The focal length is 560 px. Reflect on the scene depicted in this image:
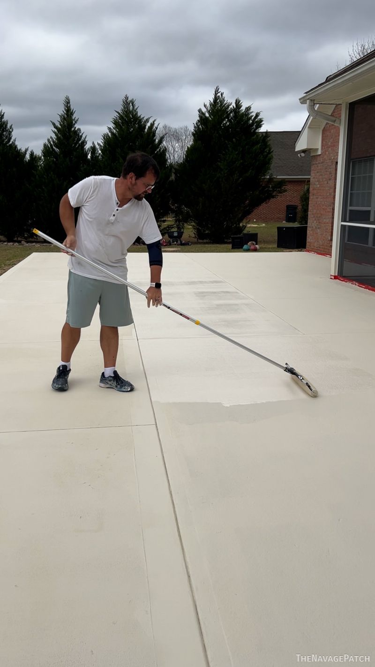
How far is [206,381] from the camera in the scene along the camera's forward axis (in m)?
4.15

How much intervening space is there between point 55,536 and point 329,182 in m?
11.7

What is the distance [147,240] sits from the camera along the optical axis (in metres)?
3.68

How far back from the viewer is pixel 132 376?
425 cm

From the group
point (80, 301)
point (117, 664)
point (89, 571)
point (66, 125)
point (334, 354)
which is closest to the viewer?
point (117, 664)

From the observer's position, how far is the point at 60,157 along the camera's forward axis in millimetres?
16641

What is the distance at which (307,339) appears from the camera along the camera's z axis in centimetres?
531

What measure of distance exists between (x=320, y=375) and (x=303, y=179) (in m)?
24.2

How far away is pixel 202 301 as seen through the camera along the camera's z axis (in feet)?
24.0

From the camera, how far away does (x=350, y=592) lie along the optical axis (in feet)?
6.41

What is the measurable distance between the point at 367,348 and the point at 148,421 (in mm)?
2479

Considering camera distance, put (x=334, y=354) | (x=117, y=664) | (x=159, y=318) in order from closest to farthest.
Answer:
(x=117, y=664)
(x=334, y=354)
(x=159, y=318)

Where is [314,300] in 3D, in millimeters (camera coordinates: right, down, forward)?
(1662, -425, 7328)

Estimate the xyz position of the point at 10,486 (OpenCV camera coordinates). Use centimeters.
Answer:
(-83, 71, 262)

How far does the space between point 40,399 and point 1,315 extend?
279 cm

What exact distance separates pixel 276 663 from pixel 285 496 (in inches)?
37.3

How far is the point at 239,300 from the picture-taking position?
7.39 m

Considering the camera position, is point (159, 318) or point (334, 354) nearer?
point (334, 354)

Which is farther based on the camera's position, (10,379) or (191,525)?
(10,379)

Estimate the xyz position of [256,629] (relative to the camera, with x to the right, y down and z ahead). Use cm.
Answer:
(22, 95, 179)

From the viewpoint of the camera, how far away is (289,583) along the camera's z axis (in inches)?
78.5

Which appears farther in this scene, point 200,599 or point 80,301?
point 80,301

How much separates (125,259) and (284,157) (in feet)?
86.1
